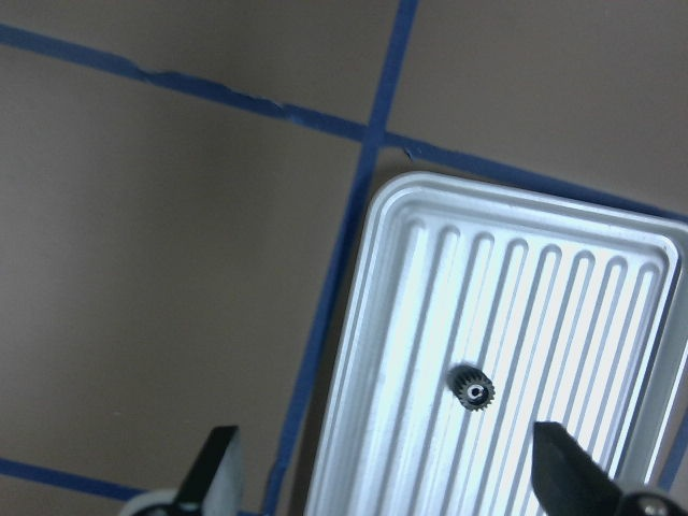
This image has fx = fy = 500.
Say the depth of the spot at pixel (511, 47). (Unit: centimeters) It's about 27.0 centimetres away.
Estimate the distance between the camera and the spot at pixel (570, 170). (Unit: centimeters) Around 28.2 centimetres.
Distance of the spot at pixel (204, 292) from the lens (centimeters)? 28.3 centimetres from the camera.
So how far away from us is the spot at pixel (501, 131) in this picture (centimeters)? 27.7 centimetres from the camera.
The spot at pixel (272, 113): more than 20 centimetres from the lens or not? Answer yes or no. Yes.
